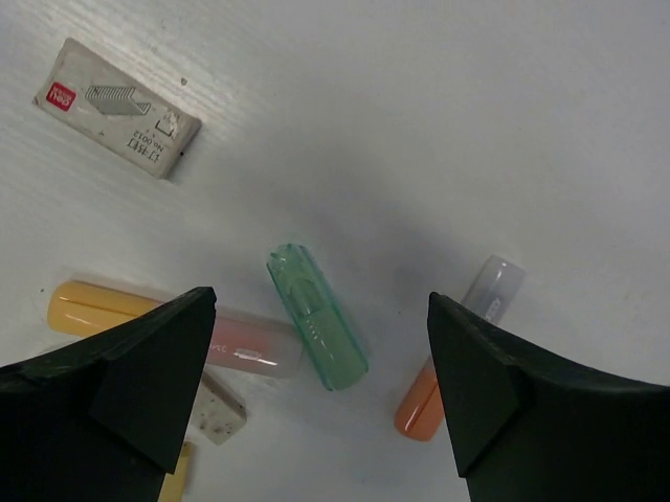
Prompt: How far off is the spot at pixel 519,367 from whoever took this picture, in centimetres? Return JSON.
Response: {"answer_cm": 8.1}

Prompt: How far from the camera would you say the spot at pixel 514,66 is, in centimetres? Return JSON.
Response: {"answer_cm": 20.8}

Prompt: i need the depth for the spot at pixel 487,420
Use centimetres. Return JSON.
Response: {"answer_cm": 9.2}

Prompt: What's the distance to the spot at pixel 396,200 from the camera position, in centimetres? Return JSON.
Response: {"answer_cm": 21.3}

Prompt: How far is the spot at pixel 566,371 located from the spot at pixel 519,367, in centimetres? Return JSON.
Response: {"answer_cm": 0.9}

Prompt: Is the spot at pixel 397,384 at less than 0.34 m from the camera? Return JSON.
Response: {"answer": true}

